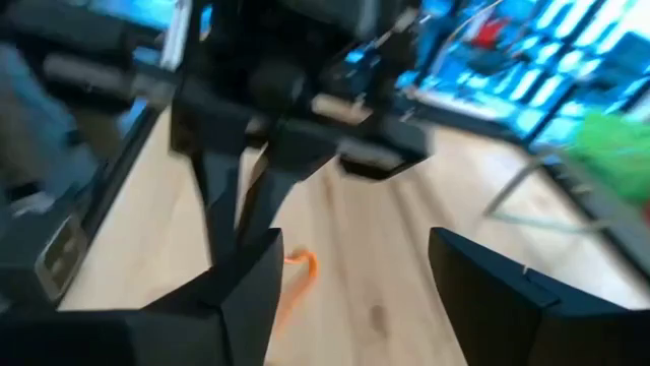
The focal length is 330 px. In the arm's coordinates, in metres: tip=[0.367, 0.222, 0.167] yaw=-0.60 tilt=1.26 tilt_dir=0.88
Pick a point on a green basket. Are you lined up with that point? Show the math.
Green basket: at (610, 146)
Where the gripper would land, going straight down: below the picture
Error right in the picture: about 0.316 m
Error up in the picture: about 0.229 m
Picture right, in the arm's axes = (cos(yaw), sin(yaw)) = (cos(-0.60), sin(-0.60)) = (0.825, -0.565)
Picture up, in the arm's axes = (-sin(yaw), cos(yaw)) = (0.565, 0.825)
Move = error right * picture right + error up * picture up = 0.316 * (0.825, -0.565) + 0.229 * (0.565, 0.825) = (0.390, 0.010) m
New position = tip + move = (0.367, 0.222) + (0.390, 0.010) = (0.757, 0.232) m
Length of the move = sqrt(0.390^2 + 0.010^2) = 0.390 m
Lined up (within 0.02 m)? 0.390 >= 0.02, so no
